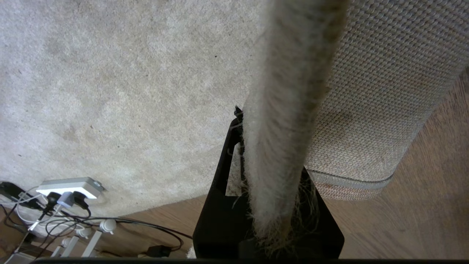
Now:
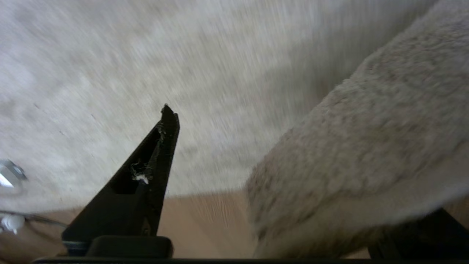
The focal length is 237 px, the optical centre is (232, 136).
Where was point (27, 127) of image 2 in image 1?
[91, 146]
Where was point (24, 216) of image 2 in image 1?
[114, 219]
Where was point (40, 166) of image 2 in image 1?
[111, 178]
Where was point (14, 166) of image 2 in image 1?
[94, 181]
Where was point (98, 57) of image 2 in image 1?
[125, 67]
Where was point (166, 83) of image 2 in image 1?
[196, 76]
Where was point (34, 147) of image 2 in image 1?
[102, 163]
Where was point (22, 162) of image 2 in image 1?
[98, 177]
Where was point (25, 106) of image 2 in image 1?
[83, 129]
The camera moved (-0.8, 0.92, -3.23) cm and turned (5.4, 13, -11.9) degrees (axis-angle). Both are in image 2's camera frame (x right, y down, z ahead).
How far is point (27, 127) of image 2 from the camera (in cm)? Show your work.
In image 1: (91, 146)
Lens distortion: small
Corrected for the turn = (91, 146) rotated by (-5.4, -13, 11.9) degrees = (4, 131)
Disparity in x = 4 − 27 = -23 px
Pixels from centre = 4 − 232 = -228 px
Depth = (focal length × move right − pixels from centre × move ahead) ÷ disparity = (237 × (-0.8) − (-228) × (-3.23)) ÷ (-23) = (-189.6 − 736.44) ÷ (-23) = -926.04 ÷ (-23) = 40.3 cm
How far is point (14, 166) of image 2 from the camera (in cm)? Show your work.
In image 1: (94, 181)
Lens distortion: small
Corrected for the turn = (94, 181) rotated by (-5.4, -13, 11.9) degrees = (-5, 173)
Disparity in x = -5 − 14 = -19 px
Pixels from centre = -5 − 232 = -237 px
Depth = (focal length × move right − pixels from centre × move ahead) ÷ disparity = (237 × (-0.8) − (-237) × (-3.23)) ÷ (-19) = (-189.6 − 765.51) ÷ (-19) = -955.11 ÷ (-19) = 50.3 cm
